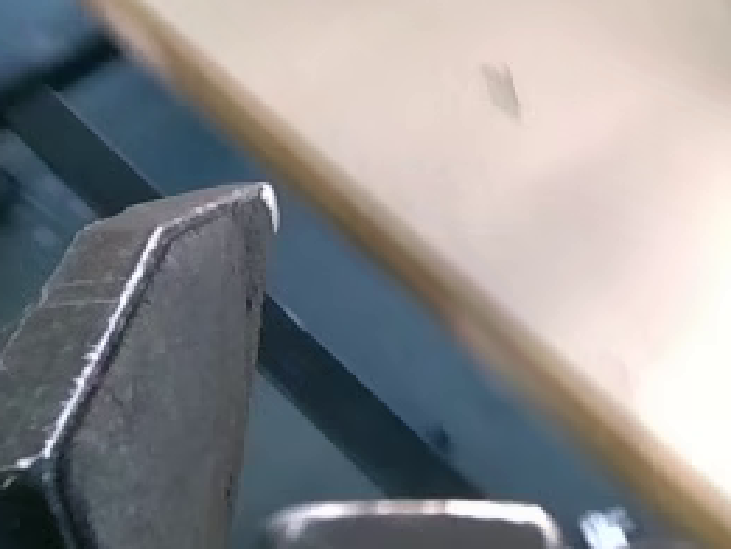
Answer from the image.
Find the distance between pixel (203,382) and the camera. Measure in mm. A rough figure will do.

84

camera to pixel (645,368) distance pls
Measure in mm. A rough figure will do.

182

Quick one: pixel (169,502) nearer the lens than pixel (130,40)? Return a boolean.

True

depth from camera for pixel (679,1)
Measure in mm. A rough figure will do.

224

How far off is pixel (676,331) from whoever took this picture? Measure in mm. A rough figure will do.

186

Could you estimate how far pixel (130,547) is from the camera? Measure in mm. A rough figure will do.

70

